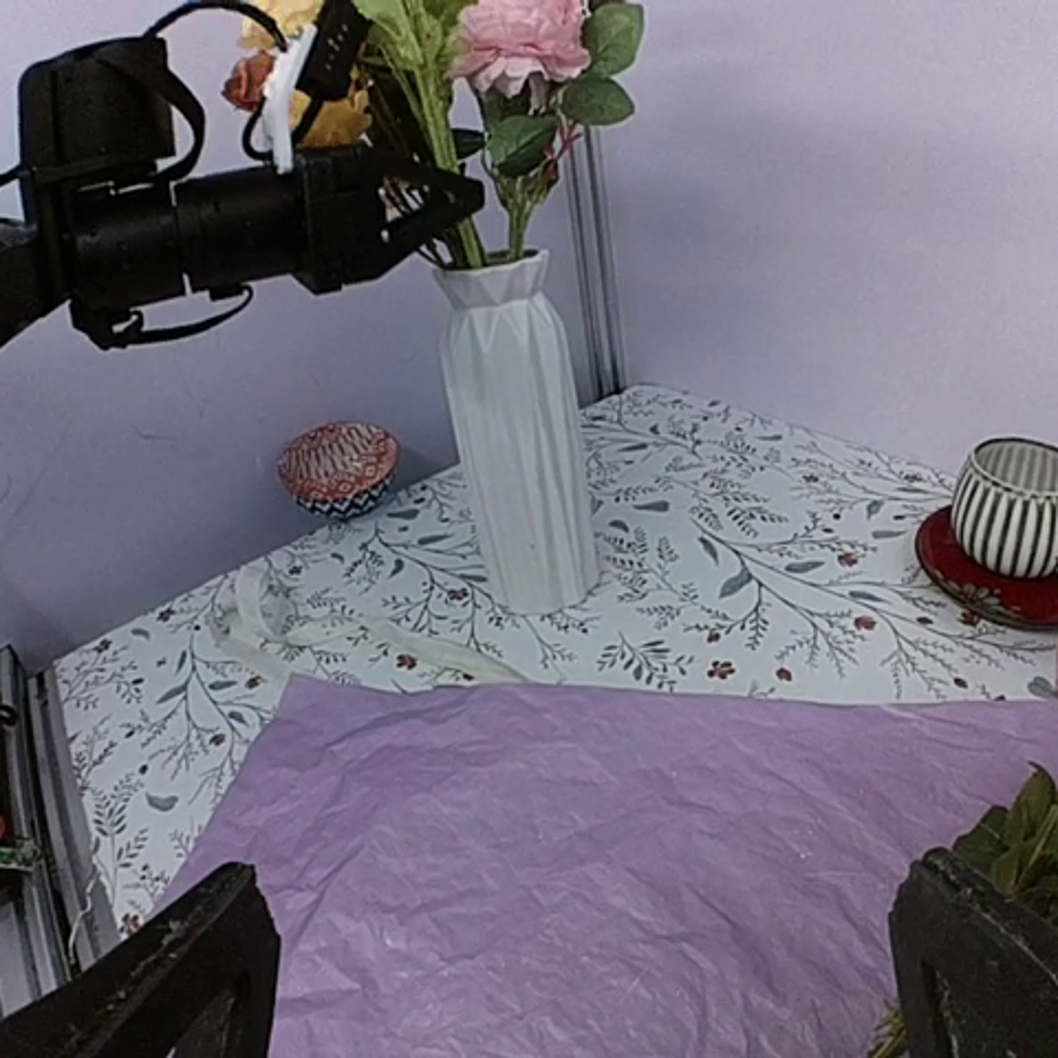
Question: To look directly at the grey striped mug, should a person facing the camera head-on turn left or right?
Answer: Left.

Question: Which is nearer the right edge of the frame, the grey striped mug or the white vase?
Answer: The grey striped mug.

